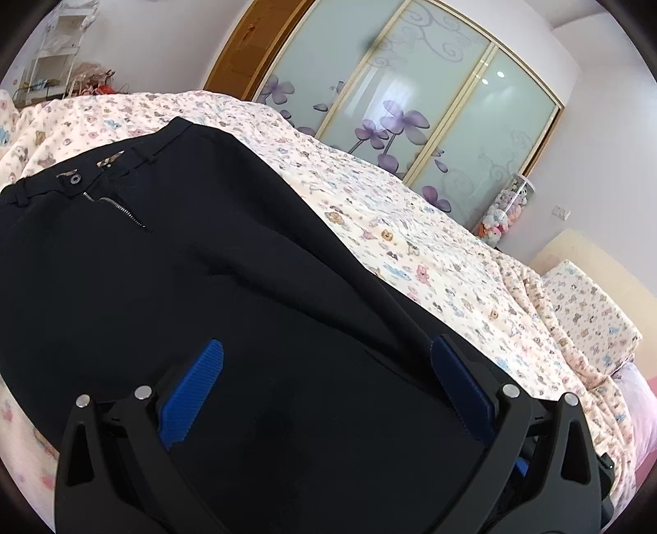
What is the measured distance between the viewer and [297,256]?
232mm

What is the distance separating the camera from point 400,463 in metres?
0.13

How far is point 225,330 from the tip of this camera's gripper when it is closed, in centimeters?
7.5

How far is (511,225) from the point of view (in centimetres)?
166.4

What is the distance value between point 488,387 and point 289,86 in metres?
2.37

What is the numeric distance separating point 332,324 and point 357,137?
2.03 m

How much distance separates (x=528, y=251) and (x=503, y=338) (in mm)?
1444

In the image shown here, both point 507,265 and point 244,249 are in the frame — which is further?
point 507,265

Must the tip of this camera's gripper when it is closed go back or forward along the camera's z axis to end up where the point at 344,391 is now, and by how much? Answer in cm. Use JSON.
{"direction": "forward", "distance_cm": 3.6}

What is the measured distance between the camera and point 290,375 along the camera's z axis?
0.16m

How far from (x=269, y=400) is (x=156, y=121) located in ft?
1.85

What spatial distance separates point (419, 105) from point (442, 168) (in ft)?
1.86

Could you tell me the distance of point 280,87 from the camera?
177.2 centimetres

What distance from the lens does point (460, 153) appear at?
1.76 meters

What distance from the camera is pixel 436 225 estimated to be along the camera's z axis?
0.97 metres

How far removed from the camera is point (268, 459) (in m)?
0.10

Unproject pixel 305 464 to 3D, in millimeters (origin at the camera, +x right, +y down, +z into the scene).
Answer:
(-12, 111, 111)

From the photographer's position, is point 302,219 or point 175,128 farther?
point 175,128

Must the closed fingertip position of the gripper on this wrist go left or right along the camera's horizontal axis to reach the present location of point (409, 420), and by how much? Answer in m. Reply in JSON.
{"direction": "right", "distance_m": 0.066}

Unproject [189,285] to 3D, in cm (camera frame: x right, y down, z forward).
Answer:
(-10.4, 1.3, 16.8)

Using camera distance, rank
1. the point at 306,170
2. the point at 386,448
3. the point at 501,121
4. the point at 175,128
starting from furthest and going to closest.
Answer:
the point at 501,121
the point at 306,170
the point at 175,128
the point at 386,448

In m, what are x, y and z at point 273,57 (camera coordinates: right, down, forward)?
(-0.484, -1.876, 1.611)

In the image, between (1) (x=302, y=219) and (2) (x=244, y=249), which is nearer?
(2) (x=244, y=249)

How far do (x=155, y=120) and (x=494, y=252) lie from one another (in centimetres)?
134.2

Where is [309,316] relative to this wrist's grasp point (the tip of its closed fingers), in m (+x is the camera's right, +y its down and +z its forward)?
(-0.015, 0.005, 0.081)

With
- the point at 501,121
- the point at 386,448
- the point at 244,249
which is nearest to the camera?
the point at 386,448

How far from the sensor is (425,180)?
1.93m
